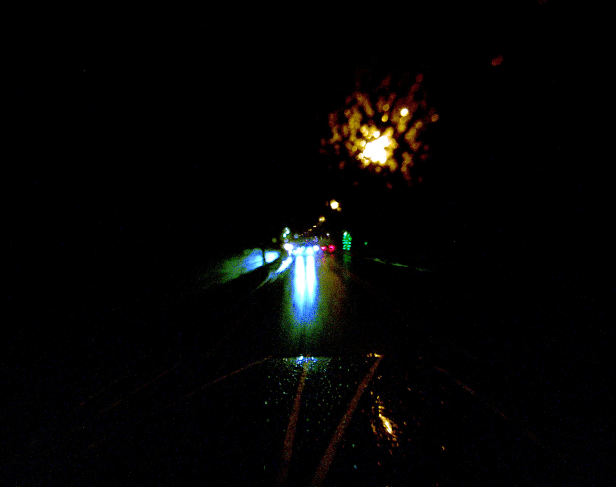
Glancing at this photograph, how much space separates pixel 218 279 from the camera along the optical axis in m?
7.44

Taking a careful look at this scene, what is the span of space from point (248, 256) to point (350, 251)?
2320 centimetres

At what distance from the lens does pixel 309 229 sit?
50583 mm

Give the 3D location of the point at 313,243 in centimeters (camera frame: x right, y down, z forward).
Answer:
(125, -76, 5756)

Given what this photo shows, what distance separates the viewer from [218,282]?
24.2ft

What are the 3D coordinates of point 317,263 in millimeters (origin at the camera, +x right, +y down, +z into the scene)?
(675, 1444, 17461)

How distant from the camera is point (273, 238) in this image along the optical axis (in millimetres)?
20745

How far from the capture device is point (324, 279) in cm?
982

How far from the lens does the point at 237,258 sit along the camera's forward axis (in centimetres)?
959

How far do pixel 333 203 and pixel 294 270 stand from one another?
741cm

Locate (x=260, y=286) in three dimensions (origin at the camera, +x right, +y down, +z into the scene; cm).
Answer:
(-187, 156, 826)

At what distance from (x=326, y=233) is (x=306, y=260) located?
89.8 ft

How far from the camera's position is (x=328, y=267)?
14408 mm

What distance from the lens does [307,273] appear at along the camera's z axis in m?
12.2

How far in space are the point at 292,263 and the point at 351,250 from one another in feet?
53.6

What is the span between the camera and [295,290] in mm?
7991
